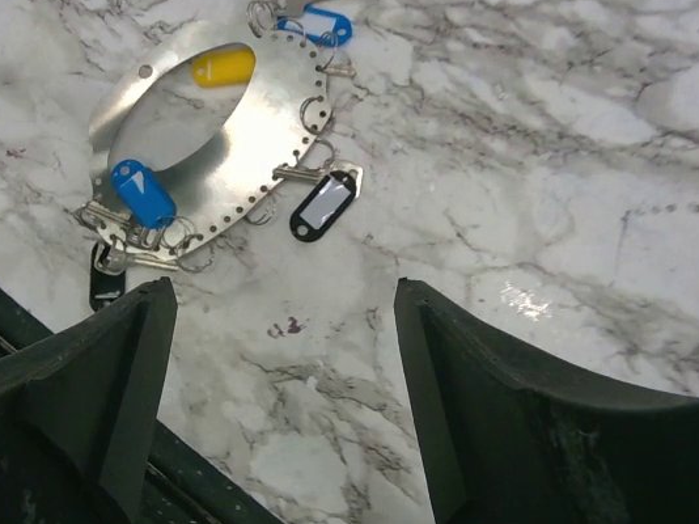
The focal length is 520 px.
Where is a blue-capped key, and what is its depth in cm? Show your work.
Location: (136, 185)
Edges: (120, 163), (166, 225)
Apparent size = √((166 − 120)² + (225 − 163)²) = 77 px
Actual size ≈ 4.8 cm
Depth = focal length × actual size / apparent size = 520 × 4.8 / 77 = 32.4 cm
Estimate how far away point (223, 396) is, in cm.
30.0
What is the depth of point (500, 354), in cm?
8.8
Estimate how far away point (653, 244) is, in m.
0.28
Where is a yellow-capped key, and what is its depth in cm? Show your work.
Location: (215, 67)
Edges: (191, 72), (255, 64)
Apparent size = √((255 − 191)² + (72 − 64)²) = 64 px
Actual size ≈ 4.2 cm
Depth = focal length × actual size / apparent size = 520 × 4.2 / 64 = 34.1 cm
